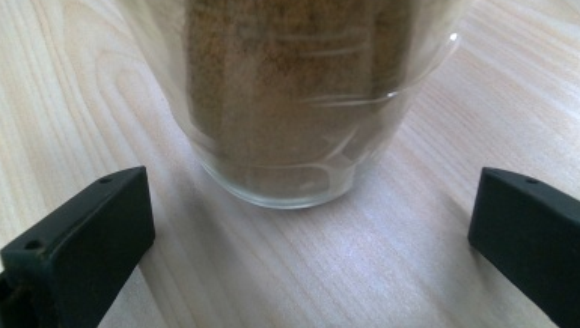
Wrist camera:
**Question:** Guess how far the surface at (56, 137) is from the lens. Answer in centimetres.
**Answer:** 12.5 centimetres

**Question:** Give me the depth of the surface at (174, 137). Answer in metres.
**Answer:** 0.127 metres

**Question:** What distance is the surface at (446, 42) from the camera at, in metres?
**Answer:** 0.152 metres

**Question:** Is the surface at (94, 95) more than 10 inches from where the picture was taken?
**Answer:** no

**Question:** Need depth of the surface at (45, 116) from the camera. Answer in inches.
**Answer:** 5.1 inches

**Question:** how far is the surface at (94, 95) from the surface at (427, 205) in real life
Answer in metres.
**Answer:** 0.140 metres

